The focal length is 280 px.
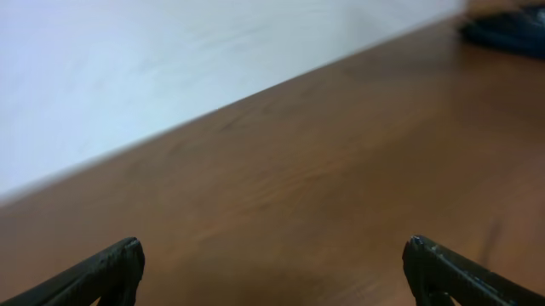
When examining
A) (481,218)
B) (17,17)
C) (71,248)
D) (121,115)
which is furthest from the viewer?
(121,115)

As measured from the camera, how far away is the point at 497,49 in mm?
625

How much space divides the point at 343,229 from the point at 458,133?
0.254 meters

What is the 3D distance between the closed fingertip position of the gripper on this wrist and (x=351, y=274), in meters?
0.220

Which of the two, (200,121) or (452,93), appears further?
(200,121)

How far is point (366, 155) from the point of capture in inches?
16.66

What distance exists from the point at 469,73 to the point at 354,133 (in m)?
0.310

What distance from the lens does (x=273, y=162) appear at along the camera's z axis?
1.483 ft

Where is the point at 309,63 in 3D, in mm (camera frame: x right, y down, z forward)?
(91, -236, 720)

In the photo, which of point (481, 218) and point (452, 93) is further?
point (452, 93)

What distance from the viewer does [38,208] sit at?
1.565ft

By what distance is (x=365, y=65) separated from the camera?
699 millimetres

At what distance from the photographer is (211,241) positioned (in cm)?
34.7

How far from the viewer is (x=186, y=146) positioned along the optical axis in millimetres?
550

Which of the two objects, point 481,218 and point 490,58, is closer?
point 481,218

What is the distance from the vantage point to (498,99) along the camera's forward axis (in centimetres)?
47.4

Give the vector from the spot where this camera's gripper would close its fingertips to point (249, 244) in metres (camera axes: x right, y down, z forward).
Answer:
(-0.030, 0.076, 0.237)

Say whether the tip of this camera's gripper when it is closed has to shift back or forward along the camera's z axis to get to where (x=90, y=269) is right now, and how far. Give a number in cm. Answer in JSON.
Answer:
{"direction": "back", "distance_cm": 2.6}

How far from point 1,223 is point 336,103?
0.641 metres

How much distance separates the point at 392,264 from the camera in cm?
27.9

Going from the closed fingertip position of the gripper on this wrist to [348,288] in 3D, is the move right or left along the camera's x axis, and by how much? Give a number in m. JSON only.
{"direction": "right", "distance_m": 0.073}

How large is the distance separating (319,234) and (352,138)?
0.197 m

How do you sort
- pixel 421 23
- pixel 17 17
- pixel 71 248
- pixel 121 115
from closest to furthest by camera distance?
1. pixel 71 248
2. pixel 17 17
3. pixel 121 115
4. pixel 421 23

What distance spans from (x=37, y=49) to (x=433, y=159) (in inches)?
25.61

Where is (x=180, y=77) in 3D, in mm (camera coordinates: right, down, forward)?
(-198, -161, 585)

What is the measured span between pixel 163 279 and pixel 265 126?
1.076 ft

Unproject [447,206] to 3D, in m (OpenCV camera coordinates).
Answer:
(0.203, 0.062, 0.322)
